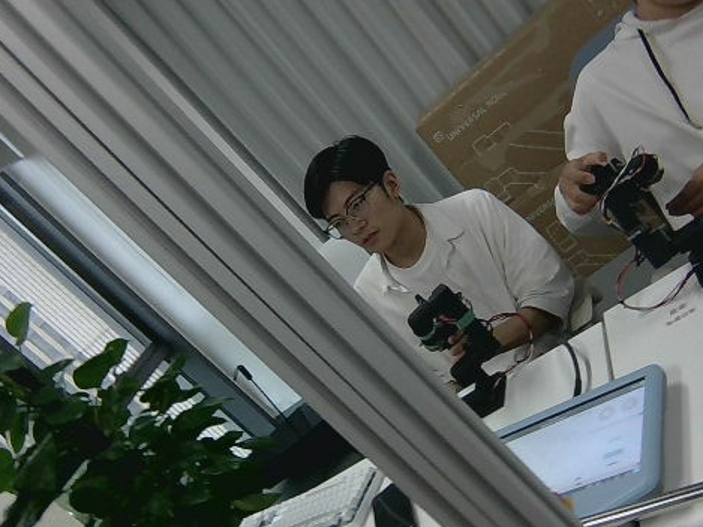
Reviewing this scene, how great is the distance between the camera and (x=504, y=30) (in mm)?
2969

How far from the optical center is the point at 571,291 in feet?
4.678

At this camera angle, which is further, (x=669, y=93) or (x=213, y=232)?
(x=669, y=93)

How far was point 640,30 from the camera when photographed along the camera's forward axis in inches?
48.72

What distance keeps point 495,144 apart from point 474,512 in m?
2.442

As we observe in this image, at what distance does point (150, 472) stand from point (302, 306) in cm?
268.5

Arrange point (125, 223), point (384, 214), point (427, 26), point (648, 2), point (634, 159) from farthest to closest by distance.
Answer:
point (427, 26)
point (384, 214)
point (648, 2)
point (634, 159)
point (125, 223)

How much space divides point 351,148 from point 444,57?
1.755m

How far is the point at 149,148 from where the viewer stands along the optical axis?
0.357 meters

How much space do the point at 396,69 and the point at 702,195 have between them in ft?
7.236

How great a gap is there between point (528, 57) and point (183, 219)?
2.463 m

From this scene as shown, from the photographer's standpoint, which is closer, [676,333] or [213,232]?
[213,232]

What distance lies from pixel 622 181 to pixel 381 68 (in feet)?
7.412

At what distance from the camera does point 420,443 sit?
39.5 centimetres

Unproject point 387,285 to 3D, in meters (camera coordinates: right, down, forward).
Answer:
(0.081, 0.049, 1.563)

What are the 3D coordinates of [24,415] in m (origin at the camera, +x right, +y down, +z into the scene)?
(-1.262, 0.592, 2.775)

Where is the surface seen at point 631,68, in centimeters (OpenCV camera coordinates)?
(51.0, -35.7, 125.2)

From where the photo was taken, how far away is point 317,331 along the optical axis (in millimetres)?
376

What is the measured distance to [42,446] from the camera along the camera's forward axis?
8.876 feet

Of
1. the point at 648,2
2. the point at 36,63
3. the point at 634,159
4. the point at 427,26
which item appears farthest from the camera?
the point at 427,26

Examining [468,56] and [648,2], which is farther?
[468,56]

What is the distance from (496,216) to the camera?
151.1 cm

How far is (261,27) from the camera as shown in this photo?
319.8 centimetres
